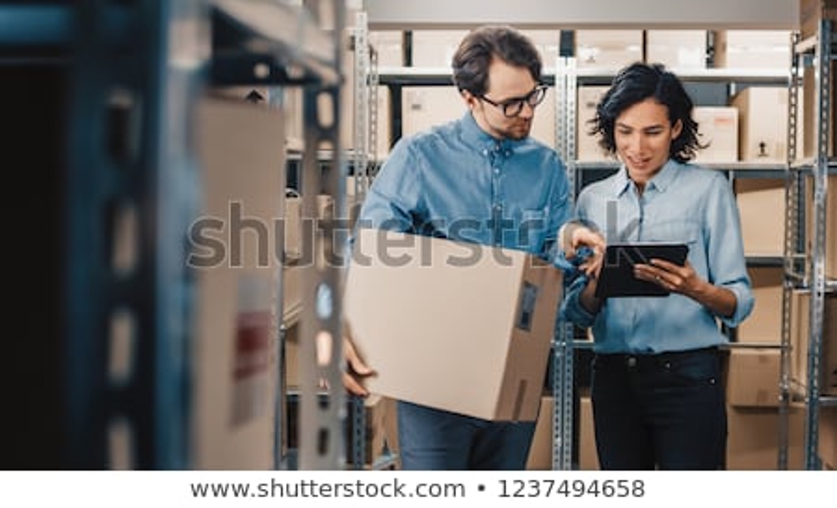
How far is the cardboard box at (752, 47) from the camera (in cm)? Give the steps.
Opposite edges: (724, 49), (789, 50)
Actual span ~ 21.0 cm
Span in pixels = sqrt((789 - 724)**2 + (50 - 49)**2) = 65 px
Focal length ~ 1080 px
Distance from the camera = focal length * actual span / span in pixels = 1080 * 21.0 / 65 = 348.9 cm
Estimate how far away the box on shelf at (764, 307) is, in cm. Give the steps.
Opposite edges: (761, 267), (759, 343)
Actual span ~ 24.5 cm
Span in pixels = sqrt((761 - 759)**2 + (343 - 267)**2) = 76 px
Distance from the camera = focal length * actual span / span in pixels = 1080 * 24.5 / 76 = 348.2 cm
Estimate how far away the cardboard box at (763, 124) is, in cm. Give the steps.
Opposite edges: (759, 86), (759, 162)
Actual span ~ 23.8 cm
Span in pixels = 162 - 86 = 76 px
Distance from the camera = focal length * actual span / span in pixels = 1080 * 23.8 / 76 = 338.2 cm
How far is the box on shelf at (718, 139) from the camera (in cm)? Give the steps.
Opposite edges: (715, 106), (715, 164)
Actual span ~ 18.0 cm
Span in pixels = 164 - 106 = 58 px
Distance from the camera = focal length * actual span / span in pixels = 1080 * 18.0 / 58 = 335.2 cm
